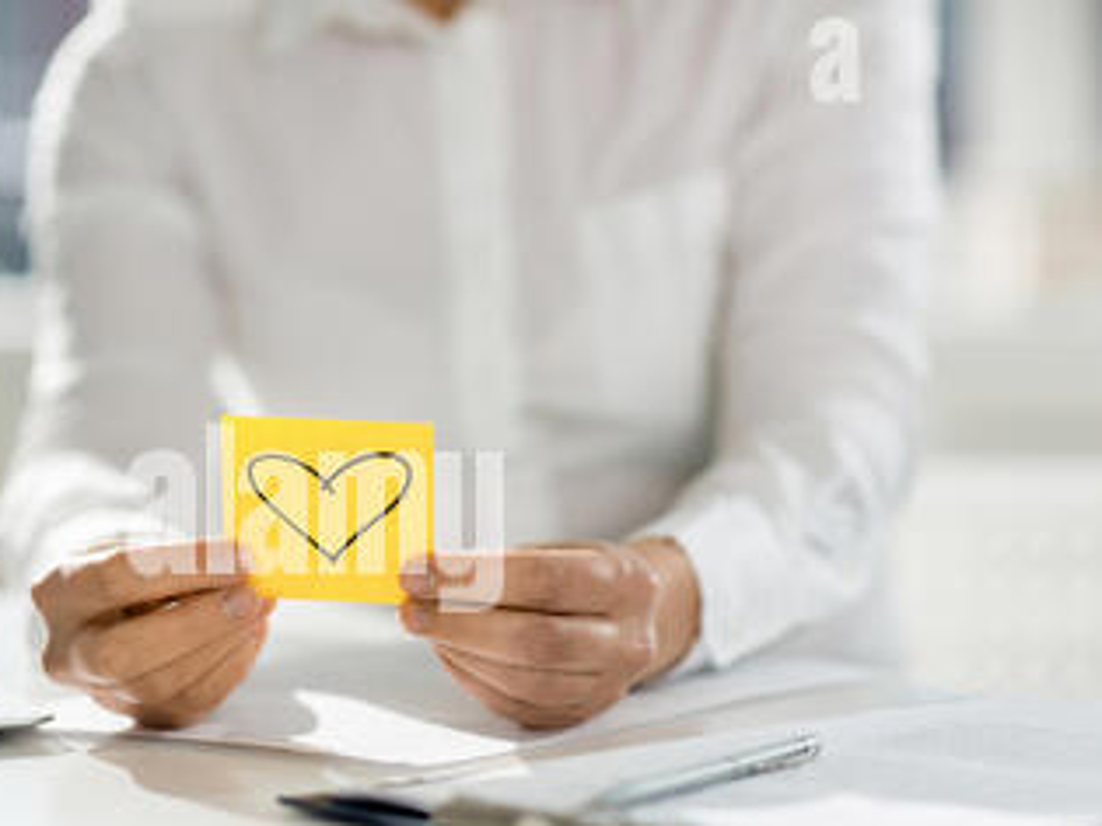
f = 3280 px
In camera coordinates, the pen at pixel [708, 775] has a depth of 110.4 centimetres.
